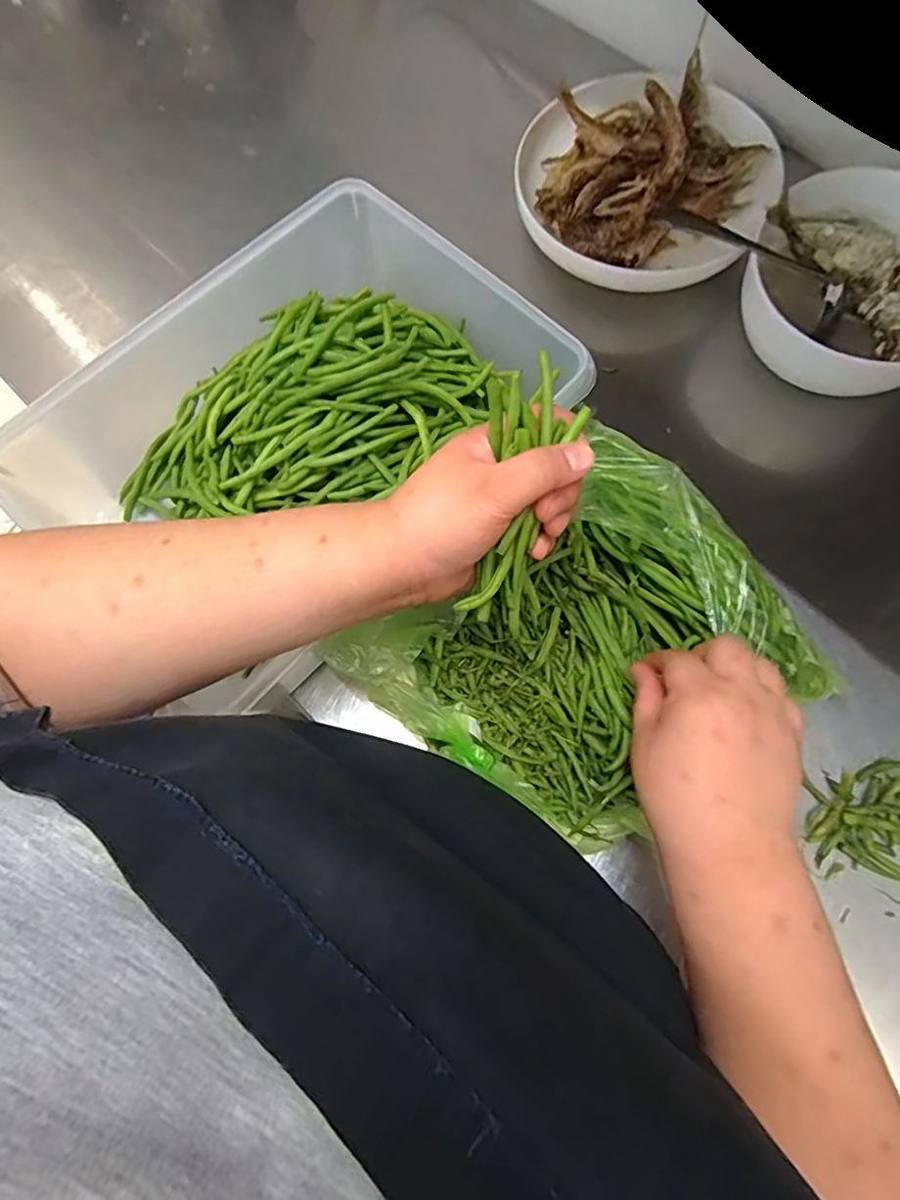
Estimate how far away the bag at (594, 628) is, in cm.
37.6
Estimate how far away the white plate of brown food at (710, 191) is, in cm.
51.2
